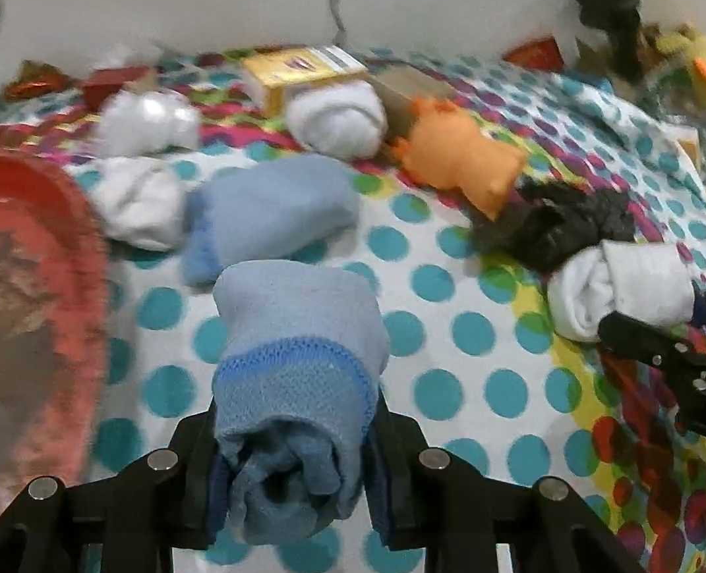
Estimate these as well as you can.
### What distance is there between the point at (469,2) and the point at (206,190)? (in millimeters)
361 millimetres.

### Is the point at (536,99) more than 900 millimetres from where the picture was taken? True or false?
False.

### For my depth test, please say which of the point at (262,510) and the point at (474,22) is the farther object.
The point at (474,22).

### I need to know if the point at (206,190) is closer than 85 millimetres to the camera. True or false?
False.

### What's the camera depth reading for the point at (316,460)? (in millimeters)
79 millimetres.

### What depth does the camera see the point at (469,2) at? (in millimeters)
348 millimetres.

